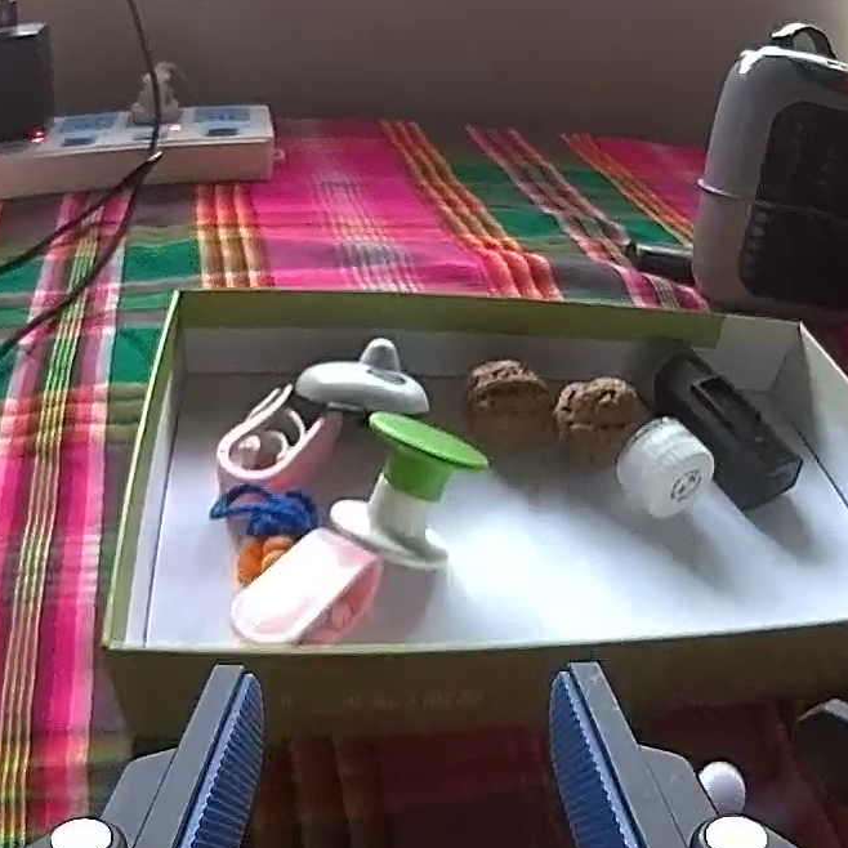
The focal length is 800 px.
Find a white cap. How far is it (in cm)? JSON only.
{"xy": [666, 468], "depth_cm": 22.7}
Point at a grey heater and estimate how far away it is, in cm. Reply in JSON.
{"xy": [812, 181], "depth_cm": 30.8}
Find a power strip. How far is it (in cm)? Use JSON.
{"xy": [103, 142], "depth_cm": 39.2}
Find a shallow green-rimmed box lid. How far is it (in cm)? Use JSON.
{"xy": [509, 684], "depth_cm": 16.7}
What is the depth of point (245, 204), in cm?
39.4
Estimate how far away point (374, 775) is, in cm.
17.2
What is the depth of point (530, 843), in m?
0.163
